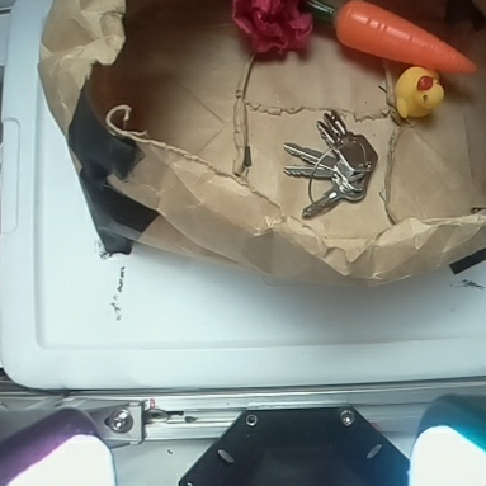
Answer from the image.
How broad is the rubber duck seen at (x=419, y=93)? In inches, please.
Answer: roughly 1.2 inches
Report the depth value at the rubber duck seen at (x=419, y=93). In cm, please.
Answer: Maybe 25.9 centimeters.
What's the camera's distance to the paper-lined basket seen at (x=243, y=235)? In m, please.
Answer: Somewhere near 0.164 meters.
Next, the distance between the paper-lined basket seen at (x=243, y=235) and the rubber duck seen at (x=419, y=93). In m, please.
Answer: Close to 0.178 meters.
